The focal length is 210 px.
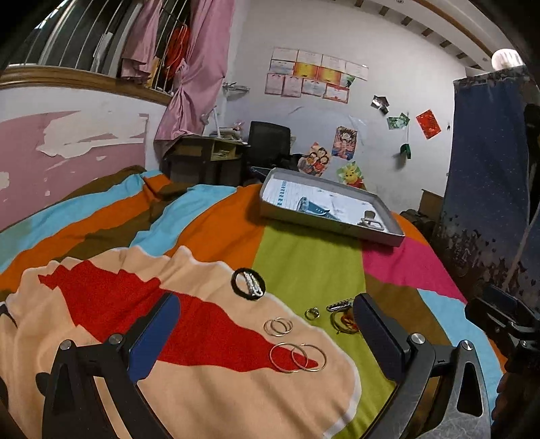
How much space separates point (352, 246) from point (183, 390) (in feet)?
1.34

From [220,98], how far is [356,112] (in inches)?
60.80

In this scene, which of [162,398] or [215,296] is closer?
[162,398]

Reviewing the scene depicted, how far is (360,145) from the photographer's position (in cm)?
205.4

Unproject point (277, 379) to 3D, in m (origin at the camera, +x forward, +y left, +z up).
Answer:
(0.175, -0.011, -0.146)

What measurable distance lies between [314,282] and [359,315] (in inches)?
9.96

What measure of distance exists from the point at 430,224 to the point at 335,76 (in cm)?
190.6

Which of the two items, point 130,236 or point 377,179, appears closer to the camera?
point 130,236

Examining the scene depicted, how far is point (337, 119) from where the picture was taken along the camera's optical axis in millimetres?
1989

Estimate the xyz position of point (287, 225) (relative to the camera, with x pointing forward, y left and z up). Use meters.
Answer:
(0.441, -0.043, 0.021)

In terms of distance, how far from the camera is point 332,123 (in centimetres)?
201.7

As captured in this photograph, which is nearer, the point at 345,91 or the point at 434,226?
the point at 434,226

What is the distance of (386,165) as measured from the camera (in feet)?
6.81

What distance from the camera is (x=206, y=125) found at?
1.70m

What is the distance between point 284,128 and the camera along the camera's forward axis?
205.3 centimetres

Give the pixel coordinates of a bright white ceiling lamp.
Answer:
(506, 58)

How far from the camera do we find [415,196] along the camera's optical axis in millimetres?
2123

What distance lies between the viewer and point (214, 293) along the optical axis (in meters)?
0.27
